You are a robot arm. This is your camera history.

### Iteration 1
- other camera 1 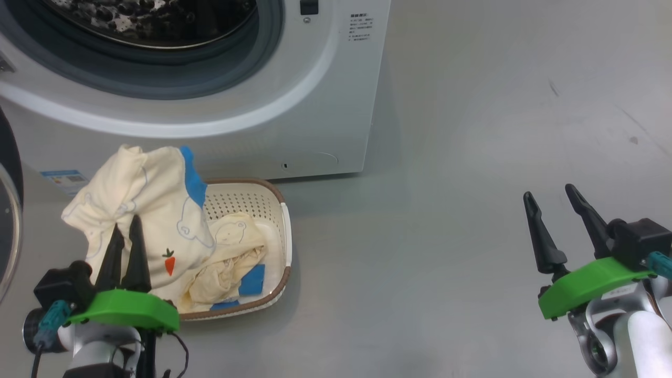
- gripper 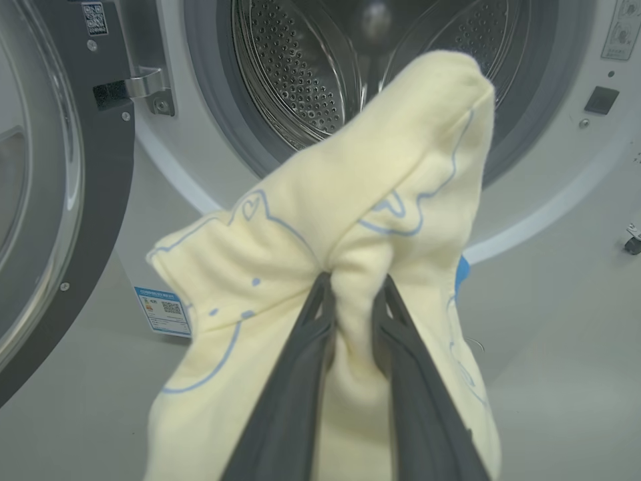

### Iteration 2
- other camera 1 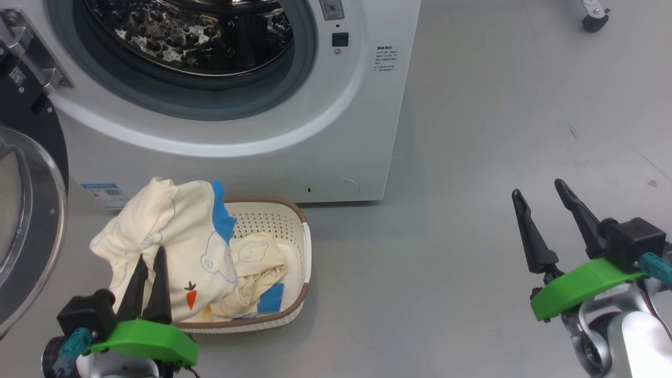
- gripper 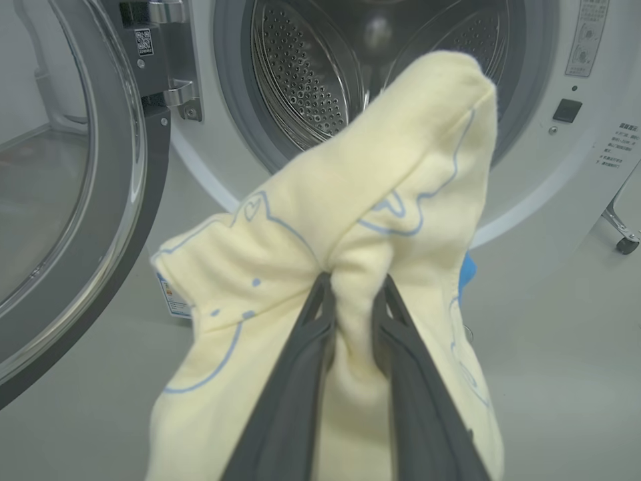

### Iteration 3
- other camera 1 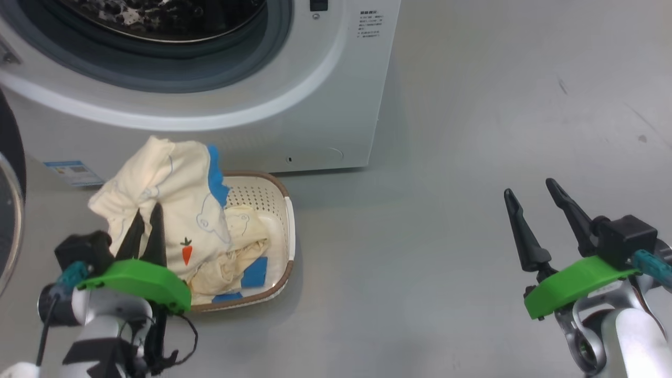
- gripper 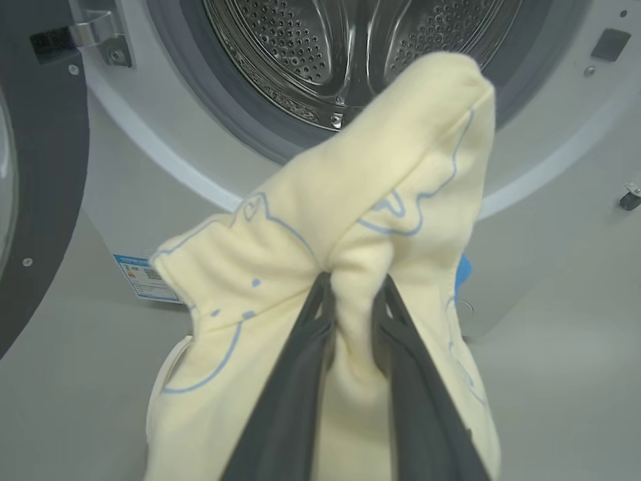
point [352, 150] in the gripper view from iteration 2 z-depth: 96mm
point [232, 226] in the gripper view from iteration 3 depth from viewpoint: 122mm
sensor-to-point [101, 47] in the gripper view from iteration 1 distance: 233mm
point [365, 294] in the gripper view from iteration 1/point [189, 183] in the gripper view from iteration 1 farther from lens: point [189, 183] in the gripper view from iteration 1
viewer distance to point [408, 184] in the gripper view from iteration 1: 95mm
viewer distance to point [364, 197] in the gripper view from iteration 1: 94mm
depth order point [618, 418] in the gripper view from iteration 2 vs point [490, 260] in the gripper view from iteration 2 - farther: point [618, 418] in the gripper view from iteration 2
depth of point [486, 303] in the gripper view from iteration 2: 454mm
